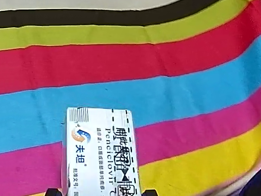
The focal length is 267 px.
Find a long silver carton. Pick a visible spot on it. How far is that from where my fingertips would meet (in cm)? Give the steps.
Where the fingertips would meet: pixel (99, 195), depth ≈ 13.1 cm
Long silver carton: pixel (102, 181), depth ≈ 11.3 cm
Forward = object depth - fingertip depth = 11.3 - 13.1 = -1.8 cm
Right of the fingertips ≈ 0.2 cm
Down from the fingertips ≈ -1.1 cm
Distance = √(forward² + right² + down²) = √((-1.8)² + 0.2² + (-1.1)²) = 2.1 cm
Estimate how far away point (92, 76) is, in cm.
29.5
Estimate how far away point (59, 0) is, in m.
0.374
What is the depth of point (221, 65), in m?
0.351
